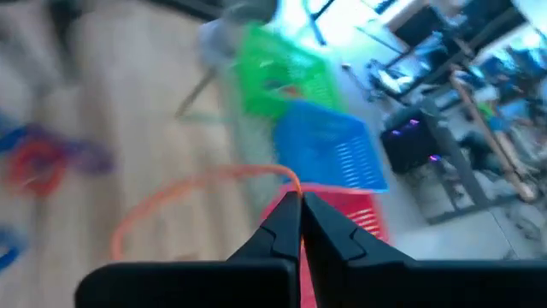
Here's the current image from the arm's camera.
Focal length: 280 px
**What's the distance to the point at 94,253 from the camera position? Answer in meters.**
0.299 meters

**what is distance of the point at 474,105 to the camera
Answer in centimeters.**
248.3 centimeters

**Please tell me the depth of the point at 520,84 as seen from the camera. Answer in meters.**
2.687 meters

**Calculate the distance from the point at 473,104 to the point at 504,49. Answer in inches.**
36.0 inches

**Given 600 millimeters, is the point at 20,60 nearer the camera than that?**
yes

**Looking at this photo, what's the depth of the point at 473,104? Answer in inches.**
97.9 inches

